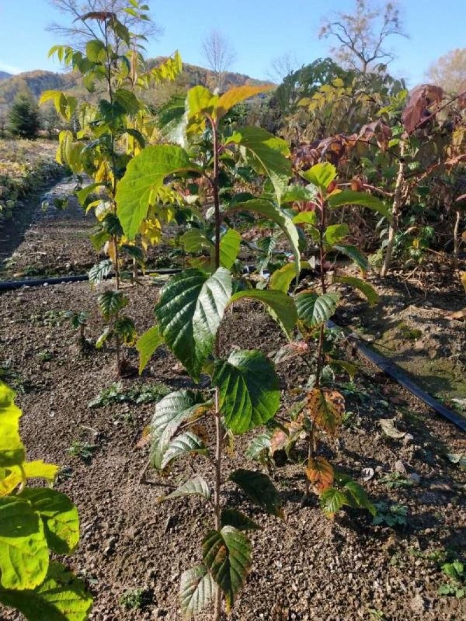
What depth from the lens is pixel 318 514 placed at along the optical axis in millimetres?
1890

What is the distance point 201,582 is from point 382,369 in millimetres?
2274

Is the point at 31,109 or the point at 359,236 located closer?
the point at 359,236

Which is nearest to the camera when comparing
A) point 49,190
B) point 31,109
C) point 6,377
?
point 6,377

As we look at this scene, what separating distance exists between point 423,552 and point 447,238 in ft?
12.5

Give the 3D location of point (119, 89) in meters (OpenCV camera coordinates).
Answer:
(-0.61, -1.19, 2.34)

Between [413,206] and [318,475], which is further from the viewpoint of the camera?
[413,206]

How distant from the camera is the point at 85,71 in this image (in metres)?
2.43

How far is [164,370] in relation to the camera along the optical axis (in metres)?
3.11

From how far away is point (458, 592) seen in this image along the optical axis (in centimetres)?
157

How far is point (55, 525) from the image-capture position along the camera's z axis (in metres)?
0.74

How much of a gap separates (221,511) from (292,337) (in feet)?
1.85

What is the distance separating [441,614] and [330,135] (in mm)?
4686

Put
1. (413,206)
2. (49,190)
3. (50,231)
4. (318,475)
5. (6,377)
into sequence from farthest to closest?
1. (49,190)
2. (50,231)
3. (413,206)
4. (6,377)
5. (318,475)

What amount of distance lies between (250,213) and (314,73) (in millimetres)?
5721

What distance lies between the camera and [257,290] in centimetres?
103

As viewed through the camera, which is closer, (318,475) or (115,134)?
(318,475)

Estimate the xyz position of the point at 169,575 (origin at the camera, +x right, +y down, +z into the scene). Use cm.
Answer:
(-24, 100, 164)

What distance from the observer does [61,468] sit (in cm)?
222

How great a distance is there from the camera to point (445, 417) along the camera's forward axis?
8.91 feet

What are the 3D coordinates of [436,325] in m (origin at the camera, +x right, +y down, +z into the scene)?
(1.67, 0.12, 3.59)

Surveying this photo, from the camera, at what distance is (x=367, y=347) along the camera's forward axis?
3535 millimetres

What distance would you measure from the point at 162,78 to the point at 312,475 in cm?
265
